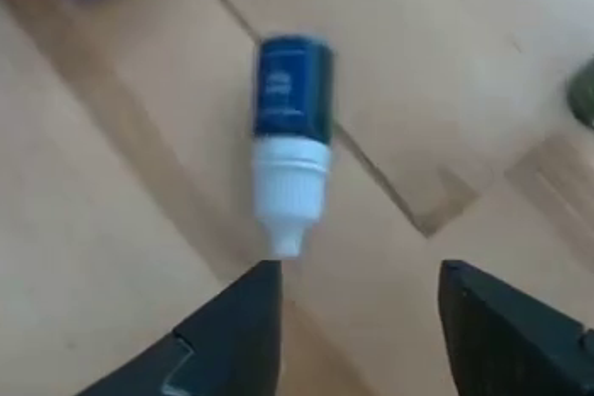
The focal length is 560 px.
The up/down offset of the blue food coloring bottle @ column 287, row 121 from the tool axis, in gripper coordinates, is 0.029 m up.
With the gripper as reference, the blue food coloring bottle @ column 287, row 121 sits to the left.
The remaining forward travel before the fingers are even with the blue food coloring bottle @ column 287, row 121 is 0.021 m.
